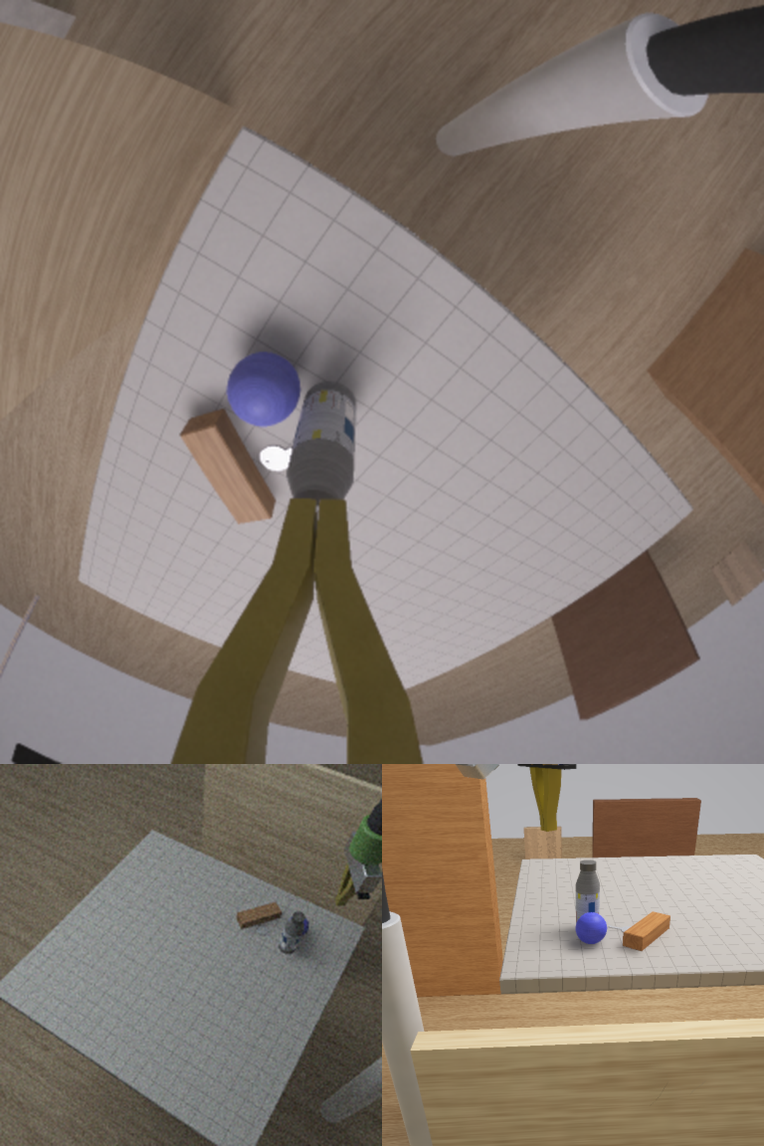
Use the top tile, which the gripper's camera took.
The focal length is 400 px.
how far from the block are the gripper tips right now
[inches]
9.2 inches
If the gripper moves 3 inches in the direction it points, is it still short of the bottle, or not? True or false?
True
How much does the wrist need to advance for the fingertips to be even with the ball (inches)?
5.8 inches
Determine if the ball is positioned left of the end effector. True or false?
True
Along the line the hand is pointing, how far ahead of the fingertips does the key lie (inches)?
7.8 inches
Is the key positioned to the left or right of the gripper in this frame?
Left
